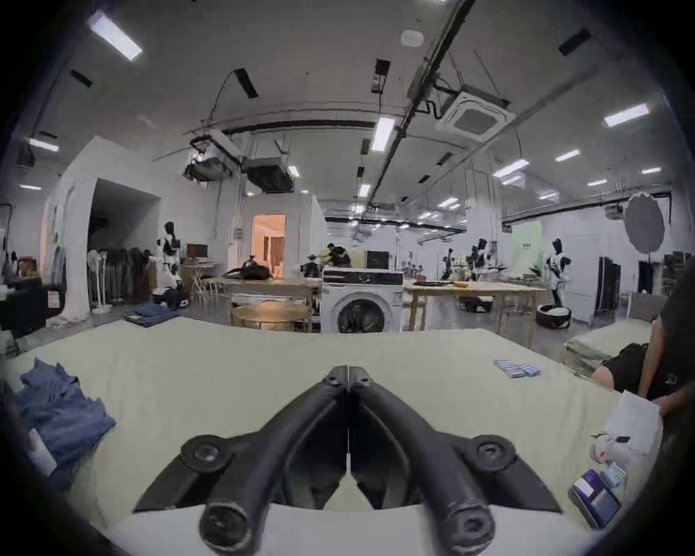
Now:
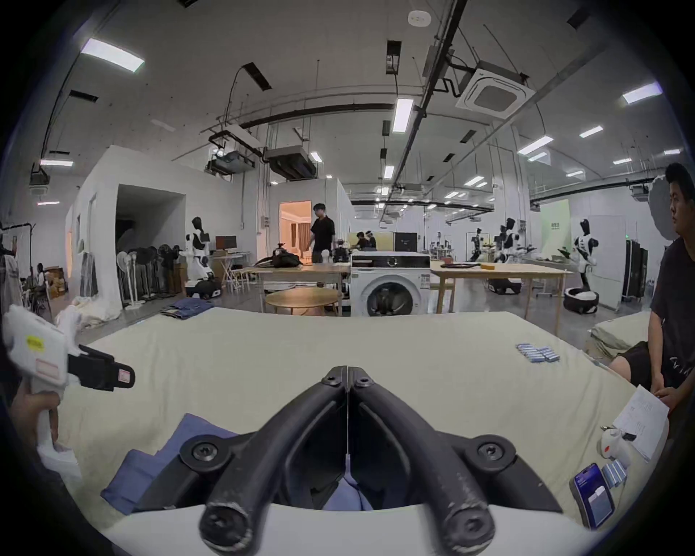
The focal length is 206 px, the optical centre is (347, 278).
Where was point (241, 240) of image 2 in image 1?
[213, 250]
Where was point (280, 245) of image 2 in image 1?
[252, 258]
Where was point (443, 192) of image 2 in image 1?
[416, 212]
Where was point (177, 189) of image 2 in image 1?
[154, 190]
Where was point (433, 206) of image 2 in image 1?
[406, 226]
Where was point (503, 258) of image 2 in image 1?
[474, 278]
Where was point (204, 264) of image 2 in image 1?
[173, 272]
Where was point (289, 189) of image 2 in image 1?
[264, 202]
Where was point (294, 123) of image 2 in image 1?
[276, 135]
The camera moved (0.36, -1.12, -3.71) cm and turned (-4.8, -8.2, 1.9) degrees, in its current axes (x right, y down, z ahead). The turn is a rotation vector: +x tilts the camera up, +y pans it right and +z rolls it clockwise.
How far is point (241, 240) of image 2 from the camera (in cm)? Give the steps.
In image 1: (213, 250)
Lens distortion: too large to triangulate
Depth by eye ≈ 584.5 cm
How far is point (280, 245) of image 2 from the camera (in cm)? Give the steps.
In image 1: (252, 258)
Lens distortion: small
With the camera's turn undone = (252, 258) rotated by (4.8, 8.2, -1.9) degrees = (284, 244)
Shift in x = 284 - 280 = 4 px, too small to triangulate
Depth by eye ≈ 379.7 cm
